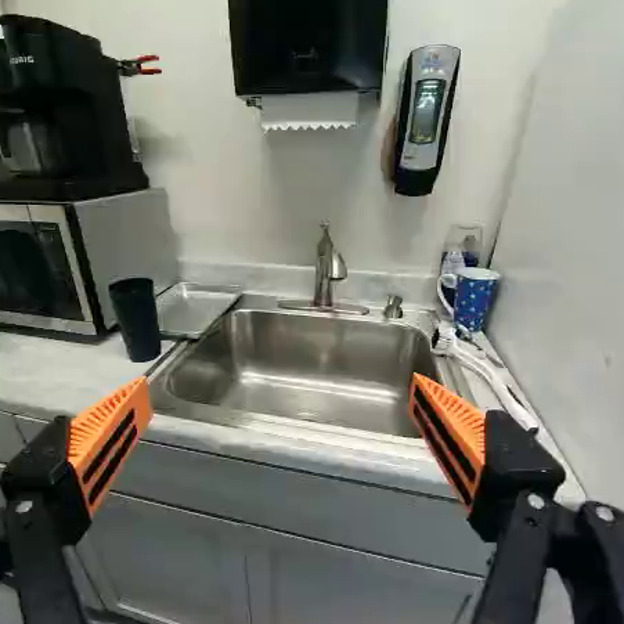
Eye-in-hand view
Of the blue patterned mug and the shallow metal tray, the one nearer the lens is the blue patterned mug.
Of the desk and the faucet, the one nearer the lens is the desk.
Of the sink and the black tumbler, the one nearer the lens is the black tumbler.
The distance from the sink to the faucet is 10.8 inches.
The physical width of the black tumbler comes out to 2.8 inches.
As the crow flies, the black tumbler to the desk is 8.3 inches.
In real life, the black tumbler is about 7.2 inches long.
